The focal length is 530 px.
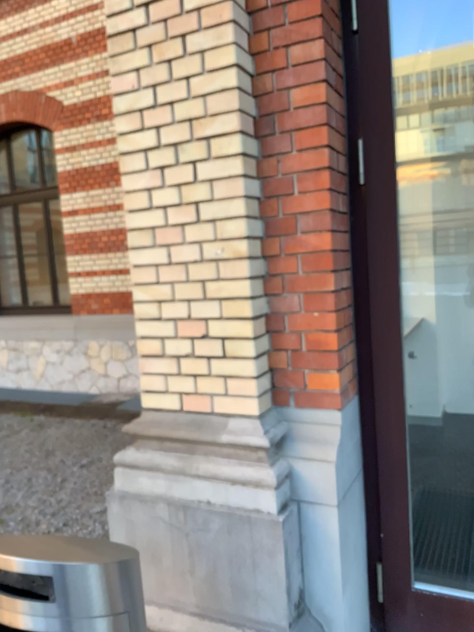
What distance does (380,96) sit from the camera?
1.94m

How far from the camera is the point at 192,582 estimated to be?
194 cm

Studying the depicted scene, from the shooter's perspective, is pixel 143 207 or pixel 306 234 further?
pixel 143 207

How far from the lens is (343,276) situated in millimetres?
1995

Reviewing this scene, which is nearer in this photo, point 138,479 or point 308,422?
point 308,422

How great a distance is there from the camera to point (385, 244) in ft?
6.44

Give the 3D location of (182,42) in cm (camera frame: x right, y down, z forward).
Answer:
(-18, -92, 184)

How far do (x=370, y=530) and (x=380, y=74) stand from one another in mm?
1736

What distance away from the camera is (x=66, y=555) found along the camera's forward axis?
1.27 m

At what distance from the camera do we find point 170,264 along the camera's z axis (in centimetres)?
197

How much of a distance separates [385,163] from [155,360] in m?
1.14

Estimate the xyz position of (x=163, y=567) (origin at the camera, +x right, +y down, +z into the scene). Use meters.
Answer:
(-0.27, 0.97, 2.00)

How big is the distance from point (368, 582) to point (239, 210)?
1561 mm

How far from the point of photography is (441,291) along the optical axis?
462 cm

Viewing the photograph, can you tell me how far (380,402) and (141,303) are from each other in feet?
3.24

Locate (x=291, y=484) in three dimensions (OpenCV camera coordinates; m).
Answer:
(0.19, 0.60, 1.81)

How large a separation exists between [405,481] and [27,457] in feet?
12.0

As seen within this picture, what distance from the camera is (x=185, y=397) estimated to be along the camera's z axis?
201 cm

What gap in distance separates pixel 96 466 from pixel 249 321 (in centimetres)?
313

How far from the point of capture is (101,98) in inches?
79.9
